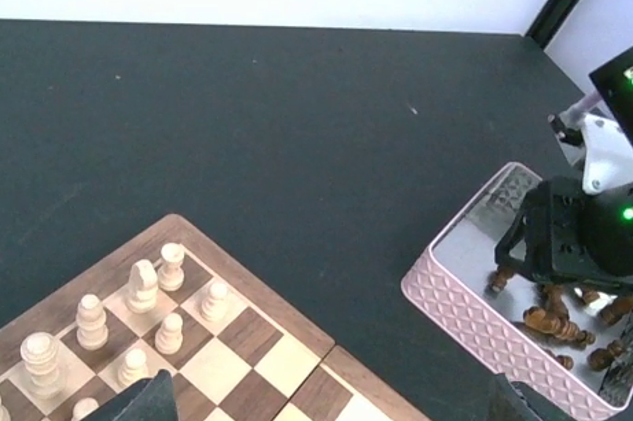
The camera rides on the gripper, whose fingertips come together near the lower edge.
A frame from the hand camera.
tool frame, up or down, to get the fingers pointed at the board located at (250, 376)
down
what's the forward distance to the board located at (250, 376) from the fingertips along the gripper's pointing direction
about 6.8 inches
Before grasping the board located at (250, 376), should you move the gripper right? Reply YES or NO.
NO
